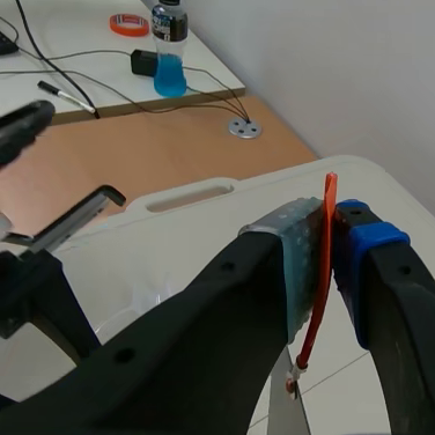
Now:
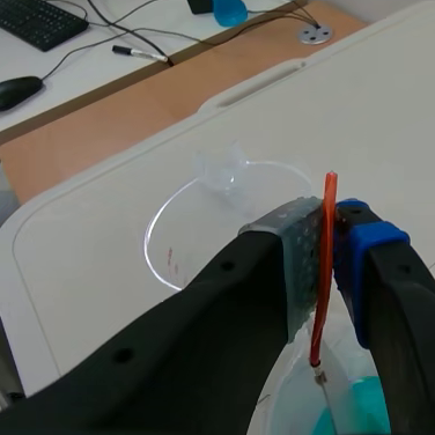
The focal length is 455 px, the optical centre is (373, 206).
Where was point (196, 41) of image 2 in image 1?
[129, 101]
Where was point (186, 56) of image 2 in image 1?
[115, 112]
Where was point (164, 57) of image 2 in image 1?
[92, 108]
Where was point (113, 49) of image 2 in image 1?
[40, 84]
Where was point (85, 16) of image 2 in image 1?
[15, 39]
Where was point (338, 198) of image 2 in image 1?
hidden
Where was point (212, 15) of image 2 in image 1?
[151, 80]
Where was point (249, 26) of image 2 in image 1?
[186, 105]
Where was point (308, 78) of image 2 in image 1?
[234, 202]
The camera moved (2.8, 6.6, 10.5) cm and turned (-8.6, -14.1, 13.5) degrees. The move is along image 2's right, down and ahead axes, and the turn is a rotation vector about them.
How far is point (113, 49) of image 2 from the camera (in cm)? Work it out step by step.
Match in image 1: (40, 84)
Lens distortion: too large to triangulate
Depth ≈ 90.1 cm
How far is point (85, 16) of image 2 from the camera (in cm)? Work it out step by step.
Match in image 1: (15, 39)
Lens distortion: too large to triangulate
Depth ≈ 100.2 cm
